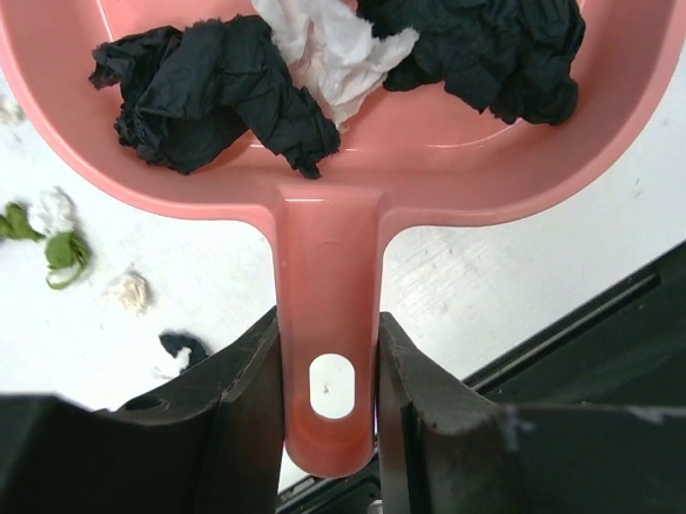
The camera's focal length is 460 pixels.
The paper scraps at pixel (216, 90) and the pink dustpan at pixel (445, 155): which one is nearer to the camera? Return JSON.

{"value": "paper scraps"}

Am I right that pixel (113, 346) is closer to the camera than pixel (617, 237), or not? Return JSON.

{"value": false}

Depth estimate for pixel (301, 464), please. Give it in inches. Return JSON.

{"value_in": 5.1}

